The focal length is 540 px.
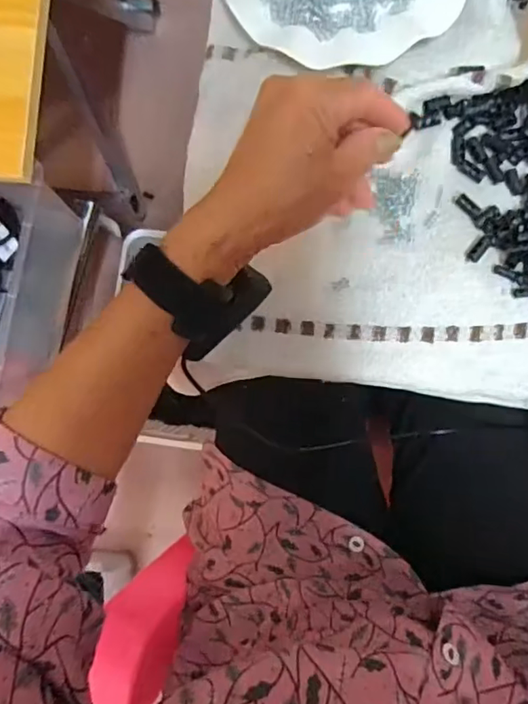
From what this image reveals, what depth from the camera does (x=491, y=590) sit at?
1.287 ft

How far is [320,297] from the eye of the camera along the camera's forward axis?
38.5cm

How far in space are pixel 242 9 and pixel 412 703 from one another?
0.46 meters

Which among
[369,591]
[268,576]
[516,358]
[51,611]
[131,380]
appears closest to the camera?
[51,611]

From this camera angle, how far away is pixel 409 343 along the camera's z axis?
1.223 ft

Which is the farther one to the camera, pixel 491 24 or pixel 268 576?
pixel 268 576

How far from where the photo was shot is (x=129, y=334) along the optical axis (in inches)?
11.32

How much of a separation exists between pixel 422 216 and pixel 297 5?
0.578ft

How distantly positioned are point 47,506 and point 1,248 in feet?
1.71

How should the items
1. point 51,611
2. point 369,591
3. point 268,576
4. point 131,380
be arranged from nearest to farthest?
point 51,611 → point 131,380 → point 369,591 → point 268,576

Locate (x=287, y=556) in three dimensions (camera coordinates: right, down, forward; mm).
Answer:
(22, 173, 452)

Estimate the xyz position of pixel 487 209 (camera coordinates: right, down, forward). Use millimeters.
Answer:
(158, -100, 365)

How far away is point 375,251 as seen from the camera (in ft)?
1.25

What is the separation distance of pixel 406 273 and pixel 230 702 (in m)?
0.28

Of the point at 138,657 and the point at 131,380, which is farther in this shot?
the point at 138,657

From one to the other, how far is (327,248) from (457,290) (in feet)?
0.32

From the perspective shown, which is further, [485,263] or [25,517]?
[485,263]

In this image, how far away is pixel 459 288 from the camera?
1.217 ft

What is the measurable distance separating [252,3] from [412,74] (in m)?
0.12

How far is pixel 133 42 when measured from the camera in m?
0.95

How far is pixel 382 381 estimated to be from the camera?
377 millimetres

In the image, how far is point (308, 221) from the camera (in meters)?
0.30

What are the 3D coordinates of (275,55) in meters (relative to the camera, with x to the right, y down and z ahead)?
(0.010, -0.213, 0.391)
